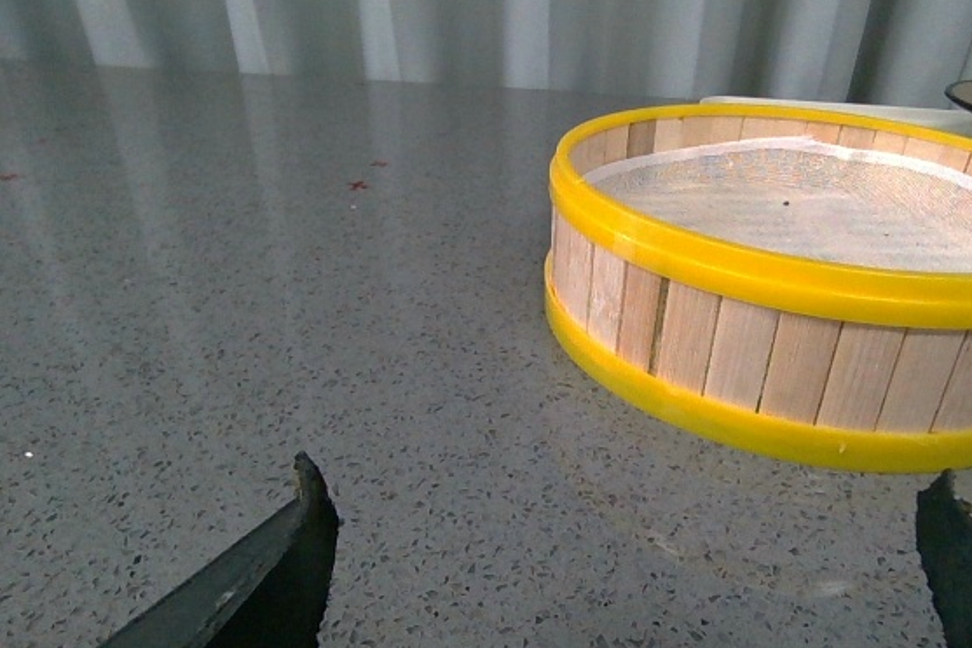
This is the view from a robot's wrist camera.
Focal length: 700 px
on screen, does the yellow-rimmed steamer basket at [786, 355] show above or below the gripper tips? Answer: In the image, the yellow-rimmed steamer basket at [786, 355] is above the gripper tips.
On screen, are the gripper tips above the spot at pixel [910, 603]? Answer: Yes.
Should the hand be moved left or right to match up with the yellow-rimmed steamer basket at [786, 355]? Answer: Right.
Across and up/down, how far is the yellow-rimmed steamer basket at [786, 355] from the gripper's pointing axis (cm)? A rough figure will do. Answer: It's 6 centimetres right and 3 centimetres down.
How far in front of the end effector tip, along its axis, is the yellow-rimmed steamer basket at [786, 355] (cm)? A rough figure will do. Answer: 10 centimetres ahead.
